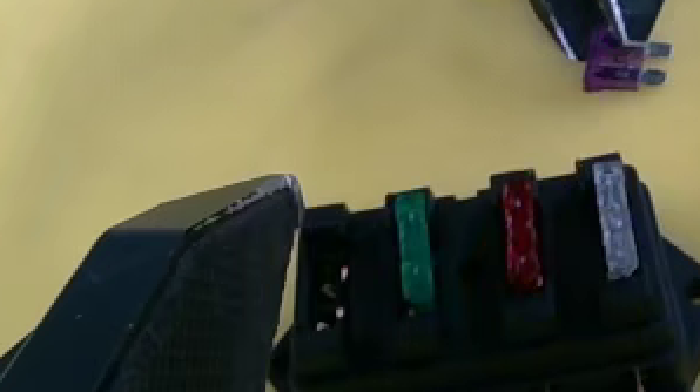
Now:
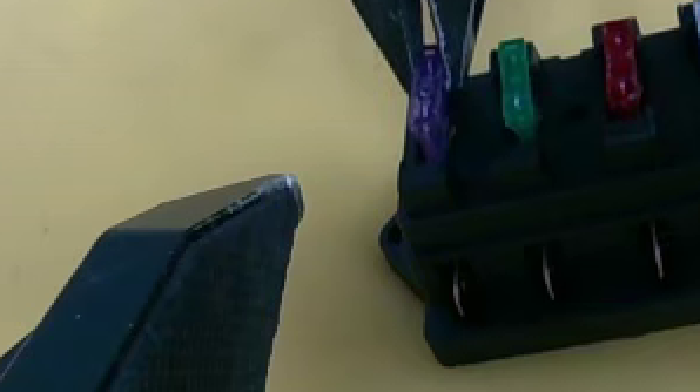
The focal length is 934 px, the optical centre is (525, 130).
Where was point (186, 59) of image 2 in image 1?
[70, 206]
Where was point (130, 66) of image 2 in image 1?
[13, 217]
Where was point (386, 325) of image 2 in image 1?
out of view
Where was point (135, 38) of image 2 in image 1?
[17, 186]
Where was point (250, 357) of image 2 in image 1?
on the gripper
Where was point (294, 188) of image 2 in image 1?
on the gripper
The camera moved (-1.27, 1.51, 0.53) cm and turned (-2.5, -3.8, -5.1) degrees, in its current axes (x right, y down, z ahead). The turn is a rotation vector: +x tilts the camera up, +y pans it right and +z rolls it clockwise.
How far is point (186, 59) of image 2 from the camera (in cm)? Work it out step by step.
In image 1: (70, 206)
Lens distortion: small
With the camera's turn undone = (70, 206) rotated by (2.5, 3.8, 5.1) degrees = (142, 127)
Disparity in y = 127 - 59 = 68 px
Pixels from centre = 127 - 130 = -3 px
Depth = (focal length * move down - pixels from centre * move ahead) / disparity = (934 * 1.51 - (-3) * 0.53) / 68 = (1410.34 - (-1.59)) / 68 = 1411.93 / 68 = 20.8 cm
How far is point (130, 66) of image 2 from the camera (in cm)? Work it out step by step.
In image 1: (13, 217)
Lens distortion: small
With the camera's turn undone = (13, 217) rotated by (2.5, 3.8, 5.1) degrees = (88, 132)
Disparity in y = 132 - 66 = 66 px
Pixels from centre = 132 - 130 = 2 px
Depth = (focal length * move down - pixels from centre * move ahead) / disparity = (934 * 1.51 - 2 * 0.53) / 66 = (1410.34 - 1.06) / 66 = 1409.28 / 66 = 21.4 cm
